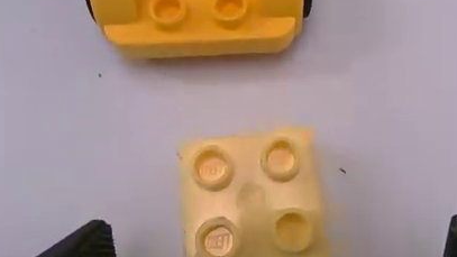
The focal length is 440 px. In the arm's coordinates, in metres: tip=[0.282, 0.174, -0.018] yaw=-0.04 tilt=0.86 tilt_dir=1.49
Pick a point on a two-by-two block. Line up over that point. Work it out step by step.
Two-by-two block: pixel (257, 239)
Spot straight below the gripper: (278, 244)
Gap right in the image ≈ -0.005 m
Gap up in the image ≈ 0.001 m
Image right, in the arm's axes = (cos(yaw), sin(yaw)) = (cos(-0.04), sin(-0.04)) = (0.999, -0.040)
Image up, in the arm's axes = (-sin(yaw), cos(yaw)) = (0.040, 0.999)
Move = gap right × image right + gap up × image up = -0.005 × (0.999, -0.040) + 0.001 × (0.040, 0.999) = (-0.005, 0.001) m
New position = tip + move = (0.282, 0.174) + (-0.005, 0.001) = (0.277, 0.175) m
Length of the move = √((-0.005)² + 0.001²) = 0.005 m
Lined up before the move (within 0.02 m)? 0.005 < 0.02, so yes
